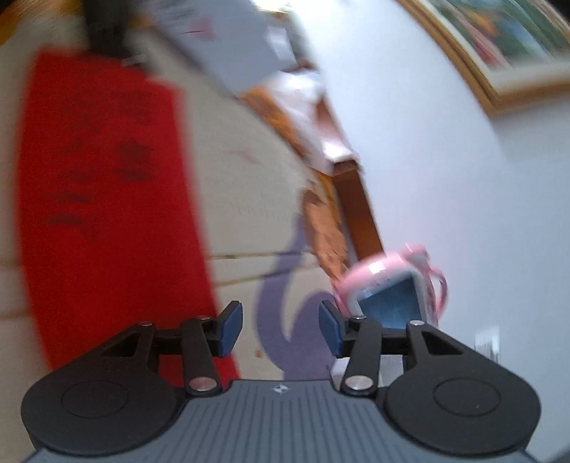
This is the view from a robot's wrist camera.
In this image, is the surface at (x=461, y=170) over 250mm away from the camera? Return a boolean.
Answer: true
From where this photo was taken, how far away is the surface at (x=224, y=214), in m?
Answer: 0.240m, roughly.
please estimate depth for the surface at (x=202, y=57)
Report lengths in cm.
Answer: The surface at (x=202, y=57) sits about 25.7cm away.
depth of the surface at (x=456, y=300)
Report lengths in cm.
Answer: 60.6cm from the camera.
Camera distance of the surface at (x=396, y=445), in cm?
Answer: Estimated at 3.3cm.
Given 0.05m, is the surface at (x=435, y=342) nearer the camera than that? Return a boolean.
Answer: false
